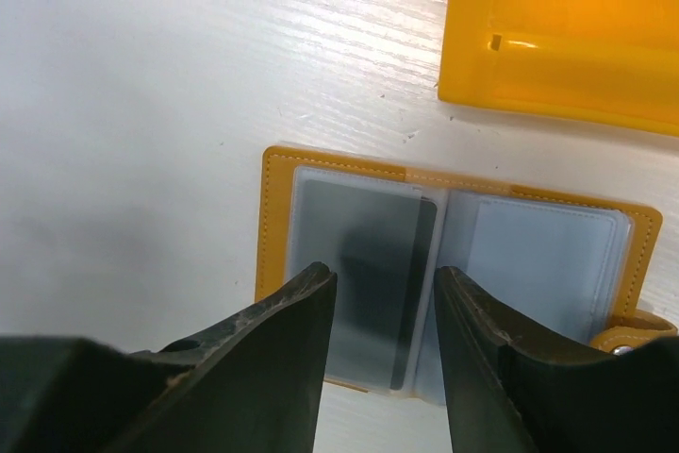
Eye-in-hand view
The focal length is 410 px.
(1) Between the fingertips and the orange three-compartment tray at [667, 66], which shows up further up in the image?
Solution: In the image, the orange three-compartment tray at [667, 66] appears further up.
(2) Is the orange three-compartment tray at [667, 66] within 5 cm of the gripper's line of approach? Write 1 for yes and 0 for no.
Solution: 0
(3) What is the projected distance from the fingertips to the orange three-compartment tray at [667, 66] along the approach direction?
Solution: Roughly 1.9 cm ahead of the tips.
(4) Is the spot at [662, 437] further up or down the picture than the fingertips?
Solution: In the picture, the spot at [662, 437] appears further down.
